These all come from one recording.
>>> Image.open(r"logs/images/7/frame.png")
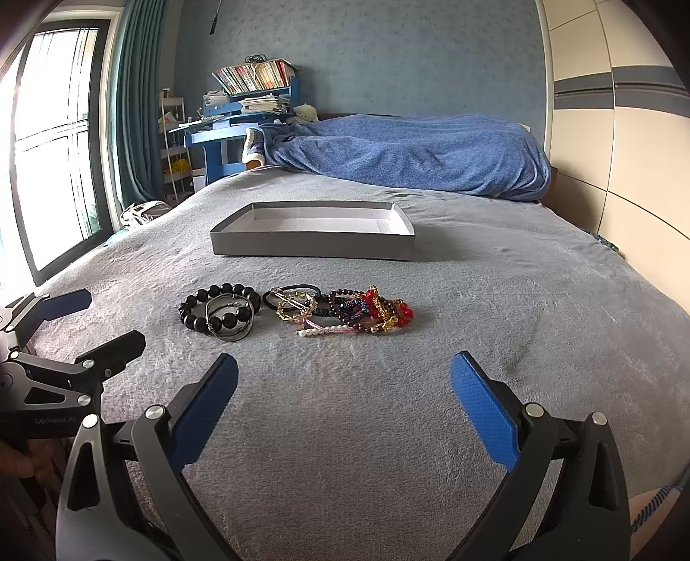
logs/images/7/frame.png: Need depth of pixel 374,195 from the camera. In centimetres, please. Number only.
72.2

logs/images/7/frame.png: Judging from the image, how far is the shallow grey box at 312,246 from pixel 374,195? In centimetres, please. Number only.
44.2

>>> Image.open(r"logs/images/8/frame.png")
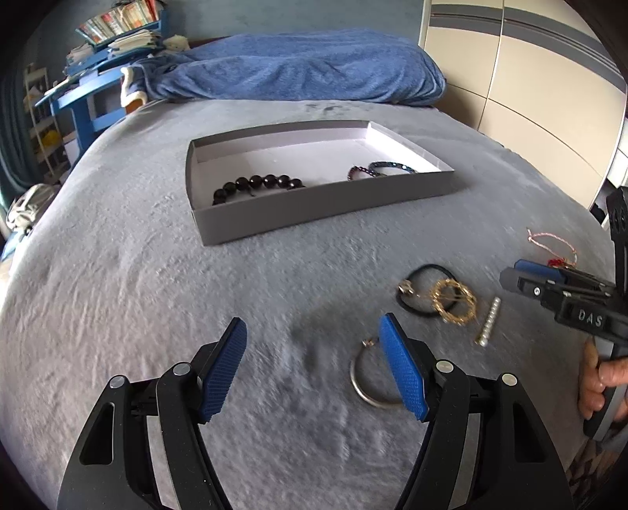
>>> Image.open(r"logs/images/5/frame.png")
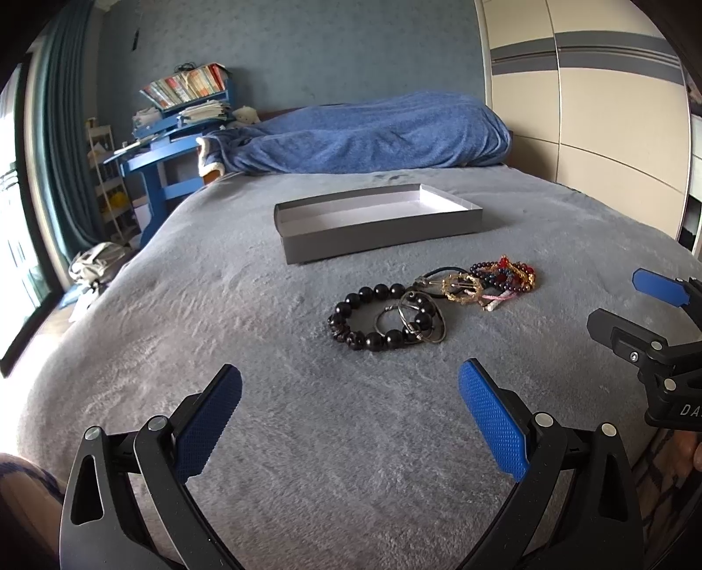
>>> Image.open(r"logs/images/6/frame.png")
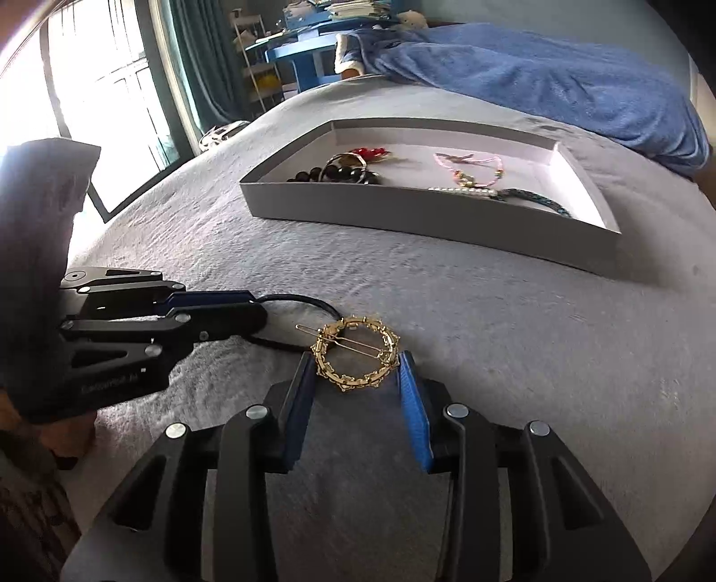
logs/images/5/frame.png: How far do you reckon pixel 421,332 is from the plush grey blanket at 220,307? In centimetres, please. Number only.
19.8

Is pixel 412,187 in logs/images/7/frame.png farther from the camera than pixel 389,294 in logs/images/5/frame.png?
Yes.

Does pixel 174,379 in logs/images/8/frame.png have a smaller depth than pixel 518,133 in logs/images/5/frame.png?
Yes.

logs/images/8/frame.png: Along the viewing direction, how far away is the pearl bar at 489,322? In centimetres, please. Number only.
14.2

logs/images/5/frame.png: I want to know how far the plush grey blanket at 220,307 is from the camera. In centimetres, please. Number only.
25.6

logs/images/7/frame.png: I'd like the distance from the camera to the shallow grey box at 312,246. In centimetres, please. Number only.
35.2

